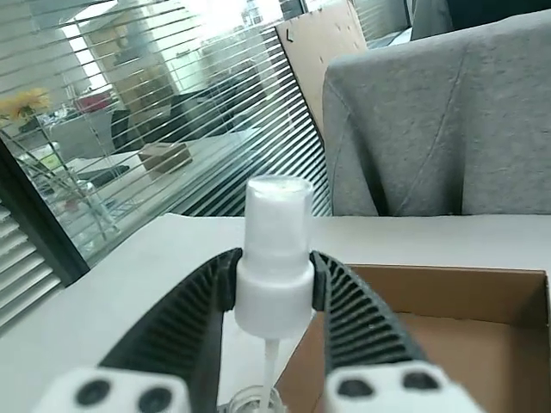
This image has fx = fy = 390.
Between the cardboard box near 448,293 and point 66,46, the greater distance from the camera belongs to point 66,46.
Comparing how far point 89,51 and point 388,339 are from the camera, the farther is point 89,51.
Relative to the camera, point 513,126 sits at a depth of 41.8 centimetres.
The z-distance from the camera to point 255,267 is 11.9 centimetres.
